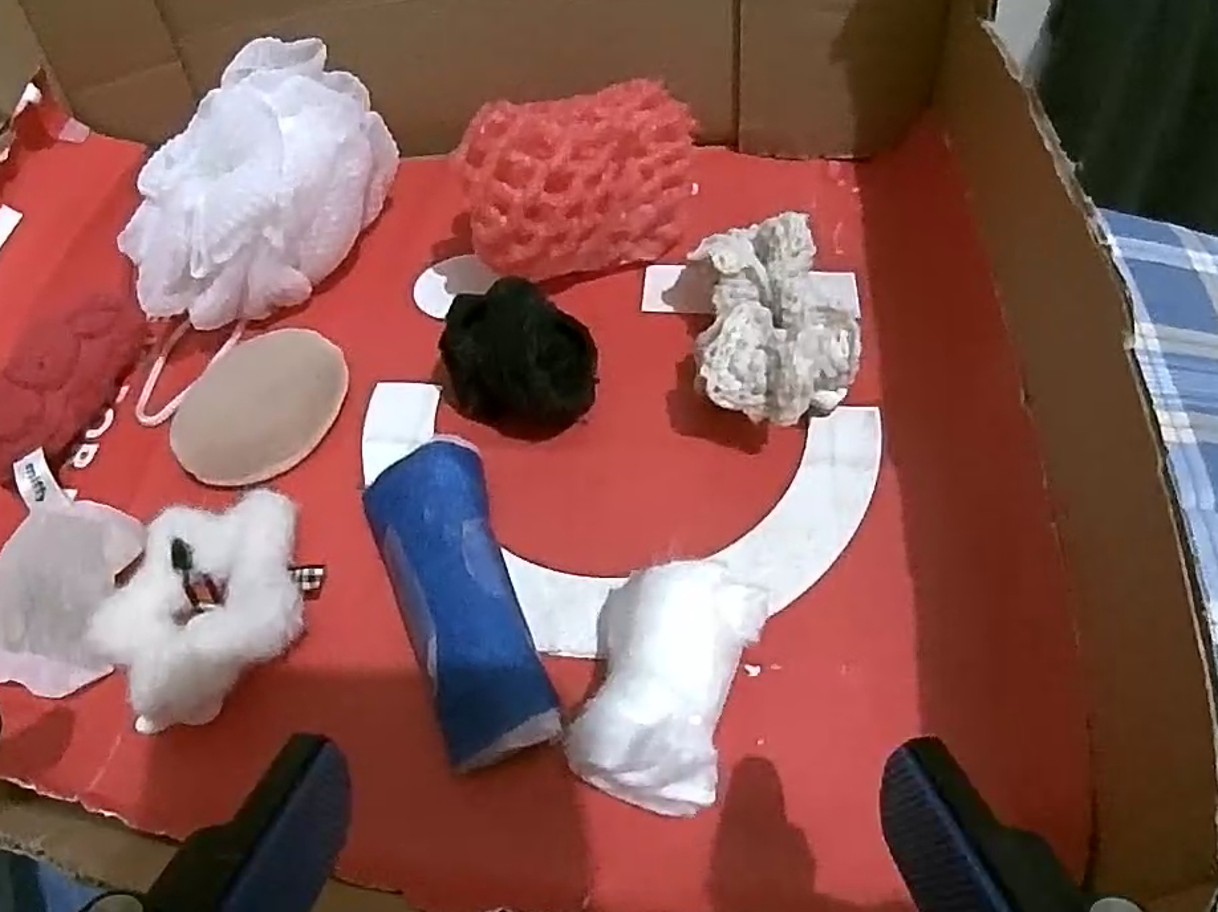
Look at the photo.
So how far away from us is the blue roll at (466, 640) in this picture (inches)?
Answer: 6.6 inches
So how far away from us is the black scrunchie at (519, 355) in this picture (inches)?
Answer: 7.4 inches
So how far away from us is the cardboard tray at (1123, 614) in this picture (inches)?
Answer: 4.6 inches
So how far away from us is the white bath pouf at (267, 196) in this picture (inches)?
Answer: 7.9 inches
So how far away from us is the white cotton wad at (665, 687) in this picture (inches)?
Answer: 6.0 inches
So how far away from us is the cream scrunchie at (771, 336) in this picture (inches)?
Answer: 7.2 inches
